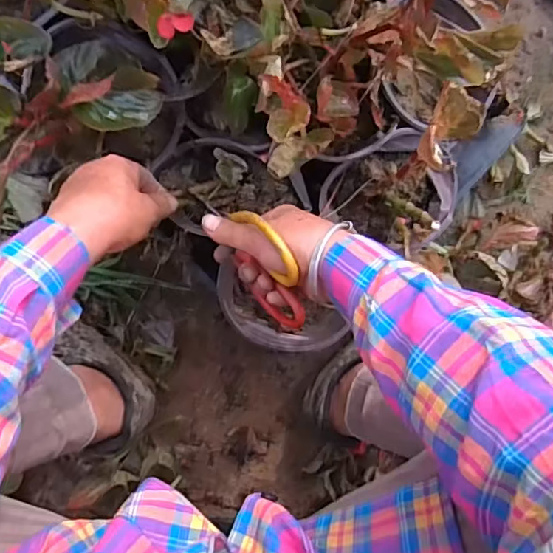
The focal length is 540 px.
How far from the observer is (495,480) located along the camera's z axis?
0.24m

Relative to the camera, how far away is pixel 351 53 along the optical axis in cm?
49.7

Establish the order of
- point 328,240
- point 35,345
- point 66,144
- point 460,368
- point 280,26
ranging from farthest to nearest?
point 66,144, point 280,26, point 328,240, point 35,345, point 460,368

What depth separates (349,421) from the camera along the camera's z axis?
1.881 ft

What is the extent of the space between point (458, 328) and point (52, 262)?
24.2 cm

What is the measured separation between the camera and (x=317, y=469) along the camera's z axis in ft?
2.09

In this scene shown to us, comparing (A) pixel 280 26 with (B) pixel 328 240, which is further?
(A) pixel 280 26

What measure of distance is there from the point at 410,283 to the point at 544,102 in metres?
0.51

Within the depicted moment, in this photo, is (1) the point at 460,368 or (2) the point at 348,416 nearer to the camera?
(1) the point at 460,368

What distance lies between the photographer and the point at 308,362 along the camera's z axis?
0.67 meters

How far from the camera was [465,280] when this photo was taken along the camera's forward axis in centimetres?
69.0

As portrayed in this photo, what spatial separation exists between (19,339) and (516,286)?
0.56 meters

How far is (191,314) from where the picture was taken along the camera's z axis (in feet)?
2.10

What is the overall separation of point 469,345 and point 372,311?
2.39 inches

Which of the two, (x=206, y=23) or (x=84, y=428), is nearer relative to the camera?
(x=206, y=23)

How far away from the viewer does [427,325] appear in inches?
11.32

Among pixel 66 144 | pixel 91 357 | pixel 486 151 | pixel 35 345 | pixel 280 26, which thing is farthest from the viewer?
pixel 486 151

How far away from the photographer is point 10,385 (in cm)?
29.6

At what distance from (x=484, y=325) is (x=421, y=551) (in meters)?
0.15

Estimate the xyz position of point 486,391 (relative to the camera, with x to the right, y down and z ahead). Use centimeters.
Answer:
(10.0, 5.5, 25.0)

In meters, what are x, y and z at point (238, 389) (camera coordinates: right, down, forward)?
(-0.044, 0.134, 0.643)

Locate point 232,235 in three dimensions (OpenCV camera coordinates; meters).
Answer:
(-0.034, -0.031, 0.413)

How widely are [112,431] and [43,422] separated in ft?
0.27
